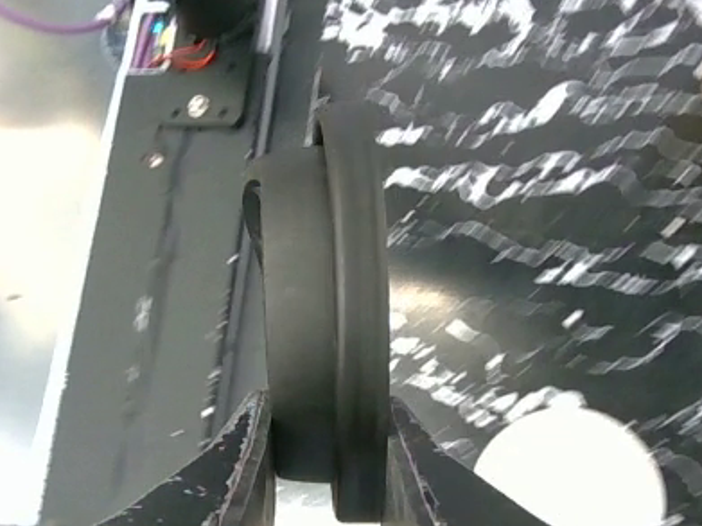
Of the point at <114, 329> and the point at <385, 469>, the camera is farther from the point at <114, 329>.
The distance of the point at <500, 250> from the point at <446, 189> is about 6.0 centimetres.
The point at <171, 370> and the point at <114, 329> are 5.8 centimetres apart.
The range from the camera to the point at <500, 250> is 48.4 centimetres.
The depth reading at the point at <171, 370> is 49.7 centimetres.
